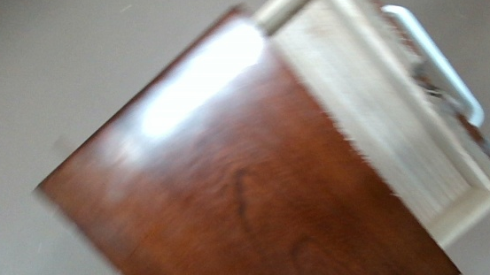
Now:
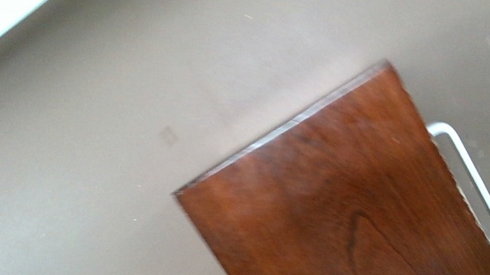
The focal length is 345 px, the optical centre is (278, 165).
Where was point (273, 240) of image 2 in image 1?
[157, 220]
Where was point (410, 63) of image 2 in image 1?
hidden
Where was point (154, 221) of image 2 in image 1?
[62, 243]
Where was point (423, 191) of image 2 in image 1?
[303, 135]
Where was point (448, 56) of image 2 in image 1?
hidden
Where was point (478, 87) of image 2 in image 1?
hidden
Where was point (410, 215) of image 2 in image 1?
[296, 164]
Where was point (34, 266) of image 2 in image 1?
out of view
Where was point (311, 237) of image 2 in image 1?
[197, 208]
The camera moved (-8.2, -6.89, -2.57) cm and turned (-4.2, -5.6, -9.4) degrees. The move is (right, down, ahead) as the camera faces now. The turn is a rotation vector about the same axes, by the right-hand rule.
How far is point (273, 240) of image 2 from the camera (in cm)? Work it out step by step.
Same point in image 1: (157, 220)
Lens distortion: small
Corrected for the turn = (157, 220) rotated by (4.2, 5.6, 9.4) degrees = (189, 176)
Disparity in x = 189 - 273 = -84 px
Pixels from centre = 189 - 278 = -89 px
Depth = (focal length · move right - pixels from centre · move ahead) / disparity = (345 · (-8.2) - (-89) · (-2.57)) / (-84) = (-2829 - 228.73) / (-84) = -3057.73 / (-84) = 36.4 cm
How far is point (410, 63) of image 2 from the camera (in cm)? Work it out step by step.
Same point in image 1: hidden, so can't triangulate
Depth by eye ≈ 50.6 cm
